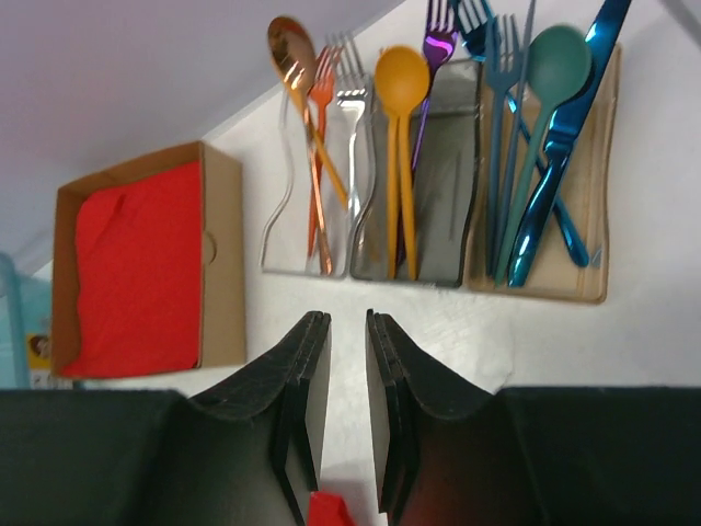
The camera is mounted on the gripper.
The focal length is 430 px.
[request] Who is nearer to the camera, pixel (x=89, y=326) or pixel (x=433, y=399)?
A. pixel (x=433, y=399)
B. pixel (x=89, y=326)
[reply] A
[request] What is the distance between the camera and pixel (x=422, y=210)?
A. 101.1 cm
B. 60.4 cm
C. 36.0 cm
D. 21.5 cm
[reply] C
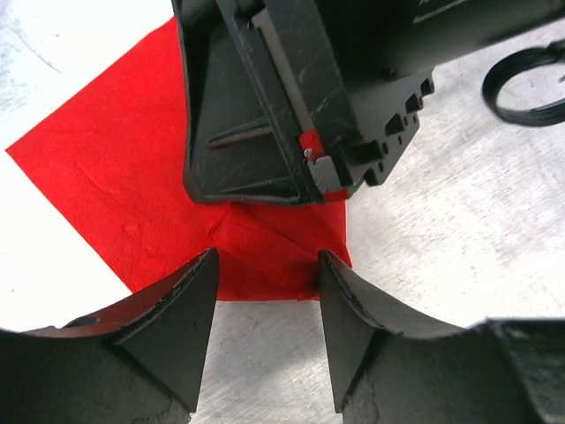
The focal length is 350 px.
[request] Who is nearer to the camera, pixel (x=66, y=118) or pixel (x=204, y=261)?
A. pixel (x=204, y=261)
B. pixel (x=66, y=118)
[reply] A
[request] What is the distance between the camera and pixel (x=46, y=35)?
A. 17.9 cm
B. 26.6 cm
[reply] A
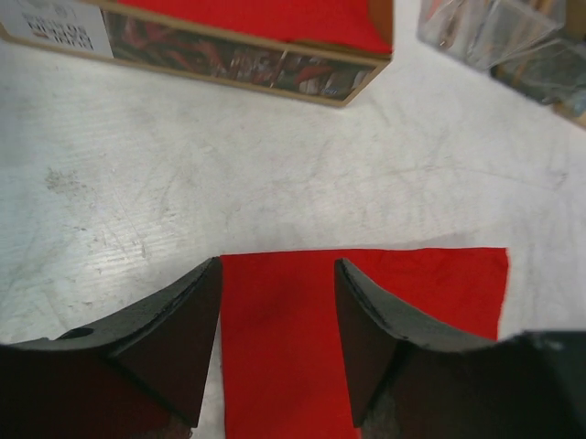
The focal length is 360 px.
[request] Who is nearer to the camera, pixel (x=258, y=315) or pixel (x=453, y=141)?
A. pixel (x=258, y=315)
B. pixel (x=453, y=141)
[reply] A
[request] What is the distance between the camera and pixel (x=330, y=26)?
A. 4.6 cm
B. 19.8 cm
C. 9.5 cm
[reply] B
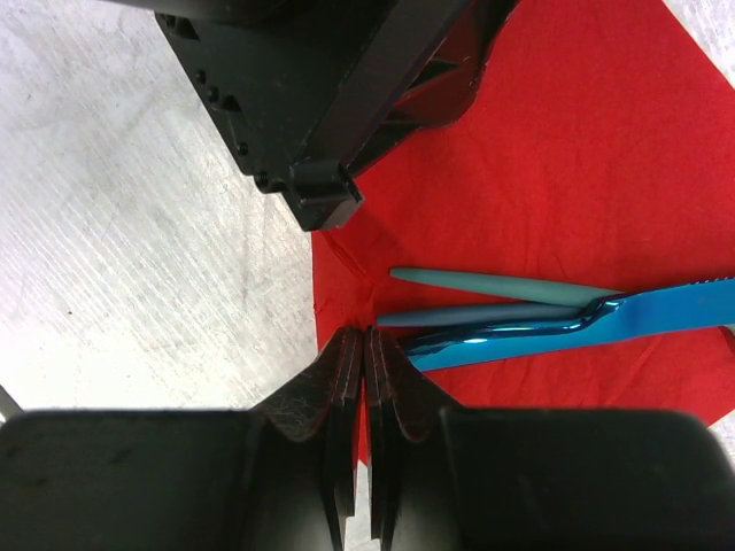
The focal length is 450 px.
[request] Who is nearer to the camera, pixel (x=248, y=215) or pixel (x=356, y=193)?
A. pixel (x=356, y=193)
B. pixel (x=248, y=215)
[reply] A
[request] What is the distance between the camera and pixel (x=203, y=227)?
A. 8.4 cm
B. 40.1 cm
C. 3.8 cm
D. 18.3 cm
[reply] D
